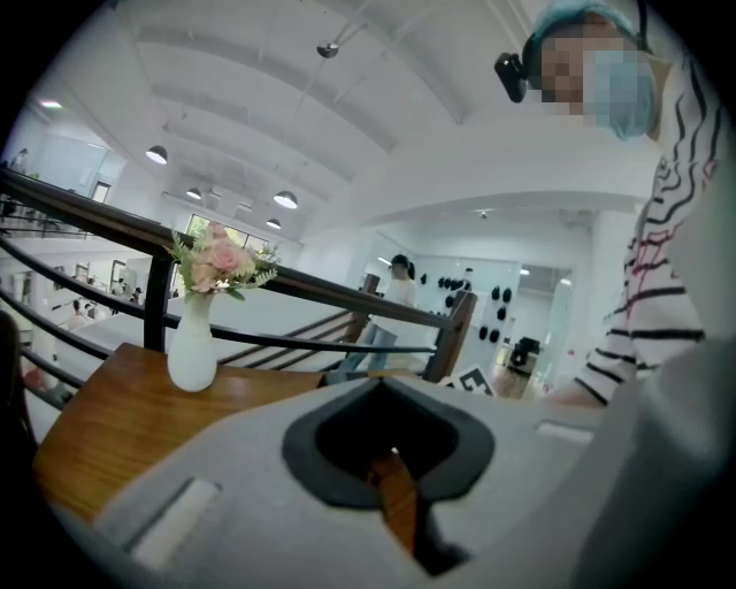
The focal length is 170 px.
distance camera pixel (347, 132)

2666 mm

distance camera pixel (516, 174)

1131 mm

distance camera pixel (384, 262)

4458 mm

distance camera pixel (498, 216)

2985 mm

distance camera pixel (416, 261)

4777 mm

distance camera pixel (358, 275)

3619 mm

